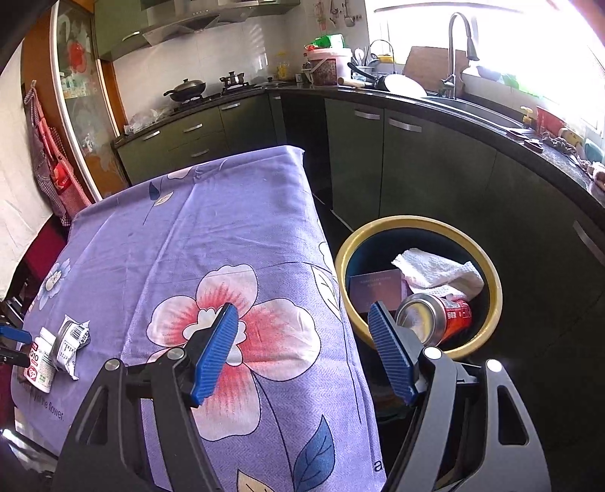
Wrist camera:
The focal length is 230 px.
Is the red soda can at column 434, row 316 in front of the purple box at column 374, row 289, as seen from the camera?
yes
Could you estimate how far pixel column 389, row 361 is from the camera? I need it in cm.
Somewhere near 8.2 cm.
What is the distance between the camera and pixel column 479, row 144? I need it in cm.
About 37.3 cm.
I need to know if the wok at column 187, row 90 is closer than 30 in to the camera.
no
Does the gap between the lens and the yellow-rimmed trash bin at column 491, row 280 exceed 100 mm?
yes
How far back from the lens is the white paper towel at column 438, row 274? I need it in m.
About 0.279 m from the camera.
